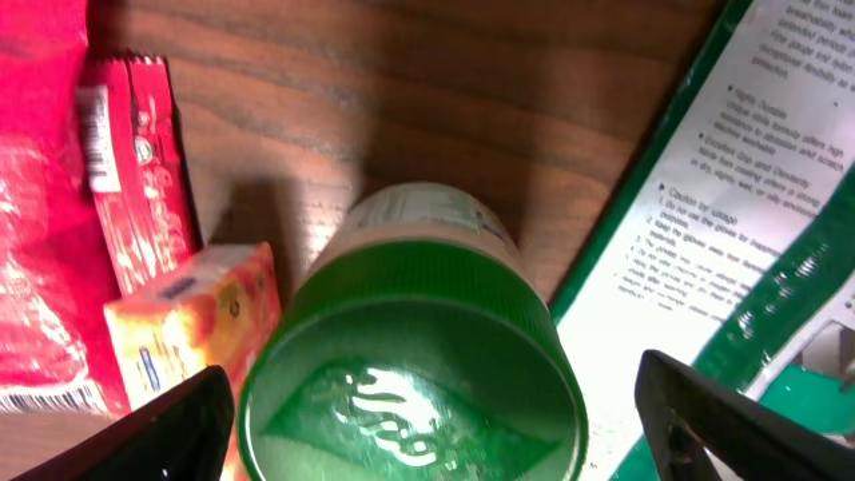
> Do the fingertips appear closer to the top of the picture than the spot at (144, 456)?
yes
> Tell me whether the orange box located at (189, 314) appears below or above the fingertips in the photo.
above
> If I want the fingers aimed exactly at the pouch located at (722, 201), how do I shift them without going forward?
96mm right, 25mm up
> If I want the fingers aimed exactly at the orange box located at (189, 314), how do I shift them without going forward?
60mm left, 7mm up
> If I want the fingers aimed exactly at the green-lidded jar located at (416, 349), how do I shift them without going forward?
1mm left, 23mm up
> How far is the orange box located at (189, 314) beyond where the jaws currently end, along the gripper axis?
21mm
